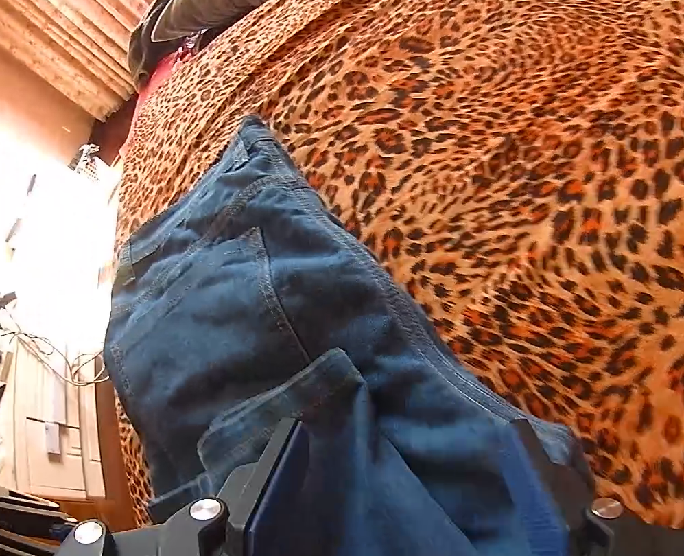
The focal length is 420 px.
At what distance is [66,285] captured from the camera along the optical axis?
157.1cm

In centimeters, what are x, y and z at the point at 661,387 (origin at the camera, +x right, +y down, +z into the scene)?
(13.9, 4.6, 14.2)

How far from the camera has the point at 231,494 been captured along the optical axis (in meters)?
0.084

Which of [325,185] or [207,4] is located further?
[207,4]

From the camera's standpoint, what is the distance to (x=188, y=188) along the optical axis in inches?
15.09

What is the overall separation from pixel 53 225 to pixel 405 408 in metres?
2.110

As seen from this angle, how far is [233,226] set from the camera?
0.272 metres

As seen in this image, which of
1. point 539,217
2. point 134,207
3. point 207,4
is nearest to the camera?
point 539,217

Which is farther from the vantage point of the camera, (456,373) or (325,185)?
(325,185)

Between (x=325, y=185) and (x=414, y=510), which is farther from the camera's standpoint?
(x=325, y=185)

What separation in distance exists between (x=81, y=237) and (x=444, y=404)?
211.2cm

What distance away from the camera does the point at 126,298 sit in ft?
1.016

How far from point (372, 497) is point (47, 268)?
192.1cm

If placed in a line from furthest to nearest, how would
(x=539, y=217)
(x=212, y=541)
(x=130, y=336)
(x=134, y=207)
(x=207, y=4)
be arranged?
(x=207, y=4), (x=134, y=207), (x=130, y=336), (x=539, y=217), (x=212, y=541)

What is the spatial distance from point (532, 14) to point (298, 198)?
23.7 centimetres

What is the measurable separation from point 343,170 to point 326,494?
0.685 feet

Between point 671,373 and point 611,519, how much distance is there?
12.5 cm

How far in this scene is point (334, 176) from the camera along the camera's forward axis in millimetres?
291

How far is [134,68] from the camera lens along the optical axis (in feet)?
3.728

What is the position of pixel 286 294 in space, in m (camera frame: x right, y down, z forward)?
(-0.029, 0.008, 0.216)

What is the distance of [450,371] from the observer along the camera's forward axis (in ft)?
0.567

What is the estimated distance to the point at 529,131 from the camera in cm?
22.8

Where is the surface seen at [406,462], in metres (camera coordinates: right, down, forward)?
(0.026, 0.077, 0.163)
